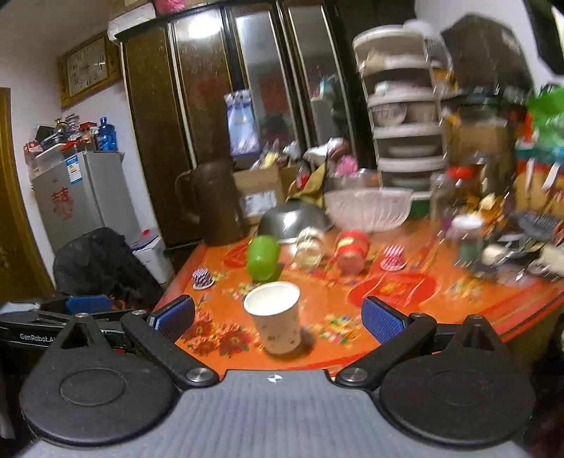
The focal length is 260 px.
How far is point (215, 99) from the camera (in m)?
1.260
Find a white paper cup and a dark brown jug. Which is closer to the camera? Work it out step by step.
White paper cup: pixel (271, 304), depth ≈ 31.6 cm
Dark brown jug: pixel (208, 185), depth ≈ 77.4 cm
Compare the depths: 31.6 < 77.4
Closer: white paper cup
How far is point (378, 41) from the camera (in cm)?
54.4
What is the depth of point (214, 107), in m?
1.274
